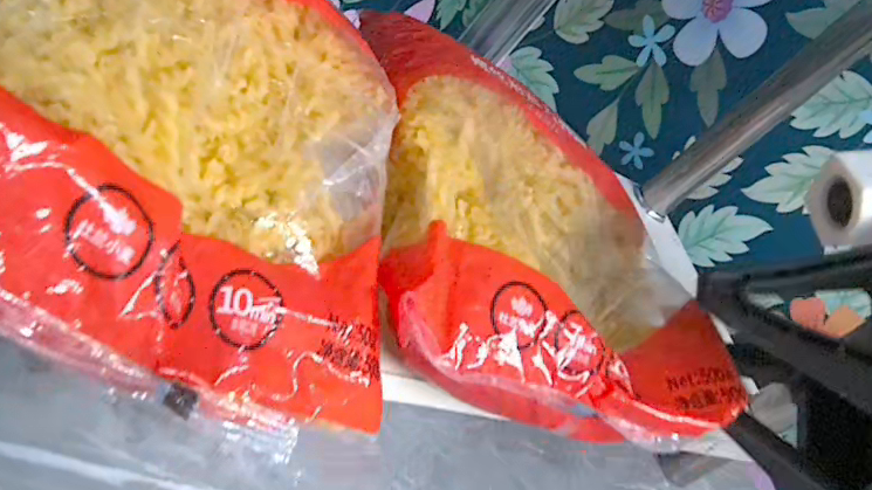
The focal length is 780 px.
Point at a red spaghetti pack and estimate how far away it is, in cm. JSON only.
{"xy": [542, 319], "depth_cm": 27.9}
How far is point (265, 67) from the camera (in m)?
0.260
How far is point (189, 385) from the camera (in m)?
0.203
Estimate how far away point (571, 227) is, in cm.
33.2
